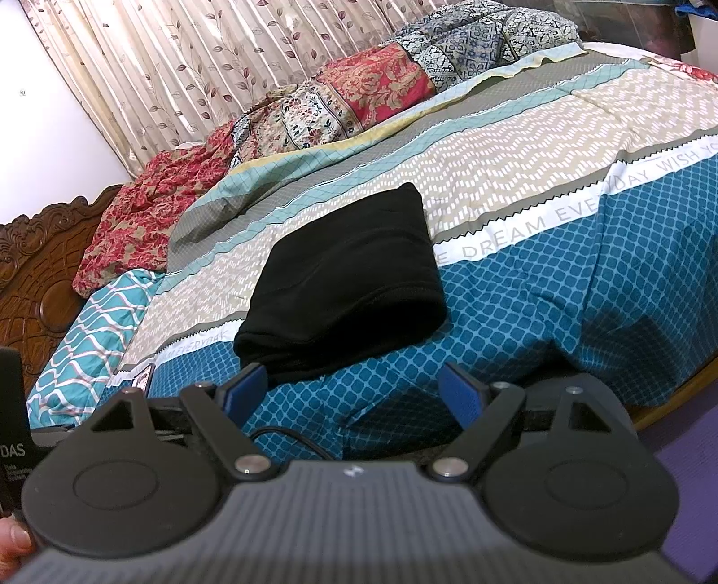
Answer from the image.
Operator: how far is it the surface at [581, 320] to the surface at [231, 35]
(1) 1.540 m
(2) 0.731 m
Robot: 1
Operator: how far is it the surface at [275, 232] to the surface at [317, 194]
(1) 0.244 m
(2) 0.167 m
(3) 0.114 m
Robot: 3
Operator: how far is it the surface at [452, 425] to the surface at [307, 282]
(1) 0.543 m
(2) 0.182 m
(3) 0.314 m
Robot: 2
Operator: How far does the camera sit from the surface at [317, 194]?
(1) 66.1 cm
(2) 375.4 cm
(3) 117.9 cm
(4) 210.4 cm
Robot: 1
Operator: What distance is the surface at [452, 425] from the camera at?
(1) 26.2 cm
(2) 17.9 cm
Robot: 1
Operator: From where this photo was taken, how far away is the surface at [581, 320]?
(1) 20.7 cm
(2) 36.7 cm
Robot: 1
